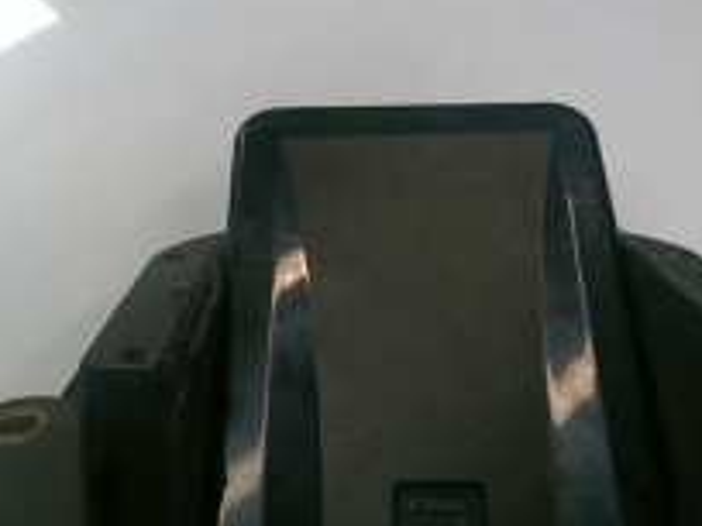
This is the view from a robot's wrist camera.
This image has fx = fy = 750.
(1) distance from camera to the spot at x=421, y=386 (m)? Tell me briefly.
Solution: Approximately 0.083 m.
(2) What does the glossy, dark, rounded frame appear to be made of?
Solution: Shiny plastic
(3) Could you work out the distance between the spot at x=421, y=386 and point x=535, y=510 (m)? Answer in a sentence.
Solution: They're about 0.018 m apart.
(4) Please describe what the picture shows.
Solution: A dark object with a glossy, rounded frame and a matte central panel appears between black mechanical parts, against a plain light grey surface.
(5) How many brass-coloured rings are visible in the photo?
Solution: One
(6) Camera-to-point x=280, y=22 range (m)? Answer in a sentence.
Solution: It's about 0.162 m away.
